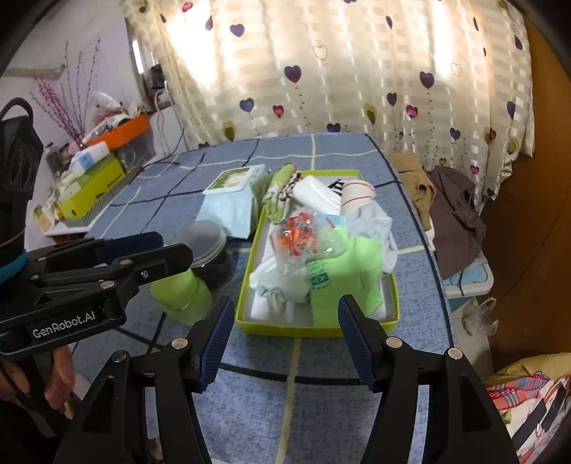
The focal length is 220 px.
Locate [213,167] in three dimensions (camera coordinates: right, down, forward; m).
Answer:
(-0.188, -0.199, 0.538)

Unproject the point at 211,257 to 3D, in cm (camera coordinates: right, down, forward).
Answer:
(-8.0, 1.6, 23.1)

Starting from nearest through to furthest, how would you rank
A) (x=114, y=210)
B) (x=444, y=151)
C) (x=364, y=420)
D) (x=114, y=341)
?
(x=364, y=420) → (x=114, y=341) → (x=114, y=210) → (x=444, y=151)

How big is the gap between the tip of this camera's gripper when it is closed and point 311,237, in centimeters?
10.2

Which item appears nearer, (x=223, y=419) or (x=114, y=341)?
(x=223, y=419)

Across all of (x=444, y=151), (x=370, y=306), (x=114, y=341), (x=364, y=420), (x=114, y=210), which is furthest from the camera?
(x=444, y=151)

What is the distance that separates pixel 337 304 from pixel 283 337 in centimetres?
6.1

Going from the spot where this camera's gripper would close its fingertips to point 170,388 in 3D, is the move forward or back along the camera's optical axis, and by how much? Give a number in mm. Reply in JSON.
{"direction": "back", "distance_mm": 78}

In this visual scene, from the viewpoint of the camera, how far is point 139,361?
63mm

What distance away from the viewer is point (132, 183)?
0.59 metres

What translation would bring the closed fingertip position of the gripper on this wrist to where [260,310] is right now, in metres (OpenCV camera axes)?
(-0.026, 0.035, 0.094)

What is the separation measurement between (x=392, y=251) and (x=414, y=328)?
8.6 centimetres

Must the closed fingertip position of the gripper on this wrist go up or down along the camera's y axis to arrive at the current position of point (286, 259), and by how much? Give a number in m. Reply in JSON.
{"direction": "up", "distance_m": 0.020}

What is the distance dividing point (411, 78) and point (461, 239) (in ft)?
1.84

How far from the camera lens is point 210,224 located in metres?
0.26

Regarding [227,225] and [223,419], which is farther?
[227,225]

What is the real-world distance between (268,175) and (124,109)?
0.86 meters

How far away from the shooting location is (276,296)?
0.675ft

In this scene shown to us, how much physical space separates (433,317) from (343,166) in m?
0.35

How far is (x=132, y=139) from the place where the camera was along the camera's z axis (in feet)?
2.16

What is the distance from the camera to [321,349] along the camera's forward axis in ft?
0.63

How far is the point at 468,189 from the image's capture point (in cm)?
63.3

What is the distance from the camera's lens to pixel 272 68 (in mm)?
545

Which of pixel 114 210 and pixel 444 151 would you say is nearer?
pixel 114 210

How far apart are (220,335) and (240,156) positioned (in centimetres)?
55.4

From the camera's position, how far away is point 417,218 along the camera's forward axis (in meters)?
0.29

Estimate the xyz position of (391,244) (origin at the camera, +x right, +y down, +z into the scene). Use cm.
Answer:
(10.9, 0.2, 20.7)
